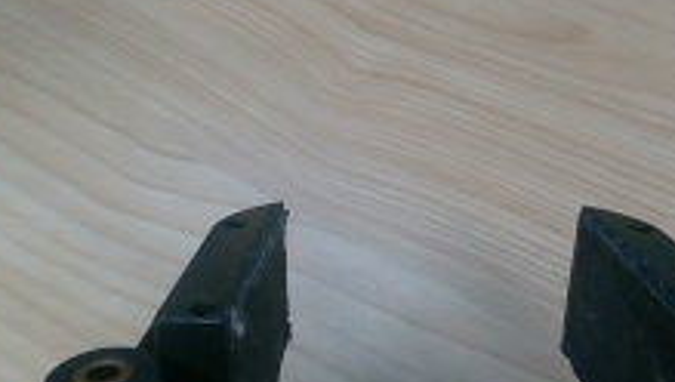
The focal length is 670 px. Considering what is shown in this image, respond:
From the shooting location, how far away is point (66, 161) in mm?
171

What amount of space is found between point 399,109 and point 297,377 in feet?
0.252

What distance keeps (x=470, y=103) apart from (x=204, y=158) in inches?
2.76

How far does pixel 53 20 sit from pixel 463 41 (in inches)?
4.74

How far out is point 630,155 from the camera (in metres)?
0.165

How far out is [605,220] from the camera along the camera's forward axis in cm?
9.4

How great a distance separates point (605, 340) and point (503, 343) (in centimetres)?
5.0

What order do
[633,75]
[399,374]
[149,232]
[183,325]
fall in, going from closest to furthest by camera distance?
1. [183,325]
2. [399,374]
3. [149,232]
4. [633,75]

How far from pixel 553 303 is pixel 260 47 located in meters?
0.107

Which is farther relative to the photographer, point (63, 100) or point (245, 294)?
point (63, 100)

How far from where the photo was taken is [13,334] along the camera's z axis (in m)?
0.143

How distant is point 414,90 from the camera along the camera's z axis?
0.594ft

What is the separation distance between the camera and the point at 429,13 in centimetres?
19.9

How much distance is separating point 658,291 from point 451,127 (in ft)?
0.330

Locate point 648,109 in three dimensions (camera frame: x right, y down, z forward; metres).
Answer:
(0.082, -0.021, 0.174)

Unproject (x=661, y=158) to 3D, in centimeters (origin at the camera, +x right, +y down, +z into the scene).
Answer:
(8.1, -0.8, 16.4)

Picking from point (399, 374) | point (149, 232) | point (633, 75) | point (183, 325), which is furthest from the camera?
point (633, 75)

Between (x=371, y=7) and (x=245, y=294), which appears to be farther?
(x=371, y=7)

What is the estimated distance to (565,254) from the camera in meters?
0.150

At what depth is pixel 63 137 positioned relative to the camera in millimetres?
176

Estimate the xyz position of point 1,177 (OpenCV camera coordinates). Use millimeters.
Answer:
(-83, -3, 169)

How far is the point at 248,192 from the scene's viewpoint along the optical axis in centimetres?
16.3

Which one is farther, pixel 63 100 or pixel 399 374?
pixel 63 100
